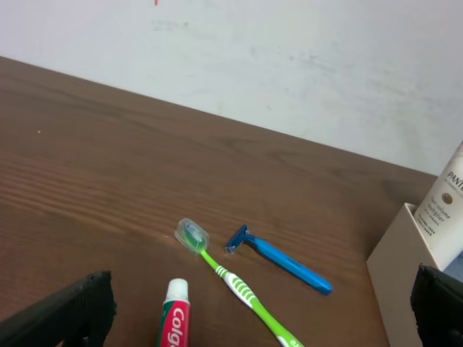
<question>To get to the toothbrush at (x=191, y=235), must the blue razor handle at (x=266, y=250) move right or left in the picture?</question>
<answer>left</answer>
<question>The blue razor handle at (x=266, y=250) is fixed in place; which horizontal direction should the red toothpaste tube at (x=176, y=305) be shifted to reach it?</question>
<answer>right</answer>
